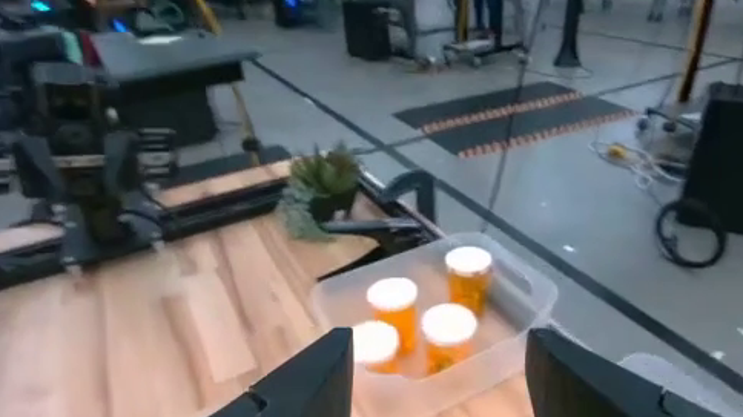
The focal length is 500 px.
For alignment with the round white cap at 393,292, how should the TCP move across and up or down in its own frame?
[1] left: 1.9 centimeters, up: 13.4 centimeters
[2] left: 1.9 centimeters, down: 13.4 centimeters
[2] left: 1.9 centimeters, down: 13.4 centimeters
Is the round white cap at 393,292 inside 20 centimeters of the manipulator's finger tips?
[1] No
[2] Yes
[1] No
